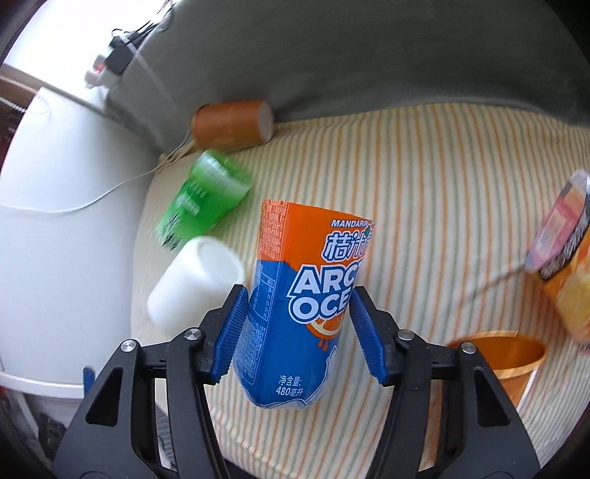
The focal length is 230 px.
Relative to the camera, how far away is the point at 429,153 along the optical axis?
0.484 feet

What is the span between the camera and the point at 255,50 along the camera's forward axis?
0.548ft

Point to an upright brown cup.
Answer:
(502, 355)

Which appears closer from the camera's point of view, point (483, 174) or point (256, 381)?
point (256, 381)

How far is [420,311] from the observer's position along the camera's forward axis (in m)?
0.128

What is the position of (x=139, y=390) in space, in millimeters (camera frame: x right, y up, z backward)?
(-52, -52, -47)

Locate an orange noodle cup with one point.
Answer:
(568,265)

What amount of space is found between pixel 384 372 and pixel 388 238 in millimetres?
106

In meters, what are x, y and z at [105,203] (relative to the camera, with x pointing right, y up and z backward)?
(-0.401, 0.062, -0.348)

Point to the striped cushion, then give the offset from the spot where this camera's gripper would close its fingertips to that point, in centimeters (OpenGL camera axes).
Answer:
[443,206], offset (10.2, 5.5, -0.6)

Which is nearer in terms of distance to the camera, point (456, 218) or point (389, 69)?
point (456, 218)

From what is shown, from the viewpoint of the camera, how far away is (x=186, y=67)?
18.6 cm

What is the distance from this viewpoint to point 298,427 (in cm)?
14.3

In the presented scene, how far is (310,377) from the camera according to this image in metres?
0.092

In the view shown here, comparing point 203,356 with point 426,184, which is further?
point 426,184

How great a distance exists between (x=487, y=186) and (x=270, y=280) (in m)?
0.160

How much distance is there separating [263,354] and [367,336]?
0.048 m

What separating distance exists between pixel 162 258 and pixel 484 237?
0.391m

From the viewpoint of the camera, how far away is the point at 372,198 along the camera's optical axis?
16.6 centimetres

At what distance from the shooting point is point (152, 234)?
34.5cm
